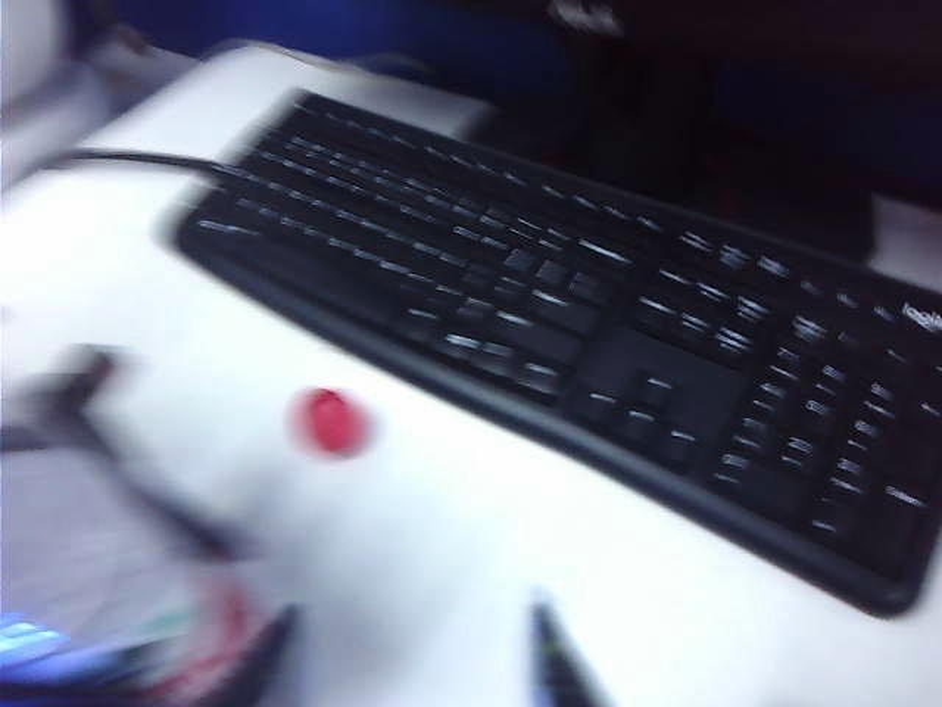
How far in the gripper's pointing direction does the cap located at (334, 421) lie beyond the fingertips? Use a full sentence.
The axial distance from the jaws to the cap located at (334, 421) is 19.1 centimeters.

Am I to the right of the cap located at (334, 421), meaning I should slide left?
yes

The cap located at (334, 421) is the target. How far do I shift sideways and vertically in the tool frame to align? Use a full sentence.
To center the cap located at (334, 421) on the tool axis, the gripper moves 6.4 centimeters left and 11.3 centimeters down.

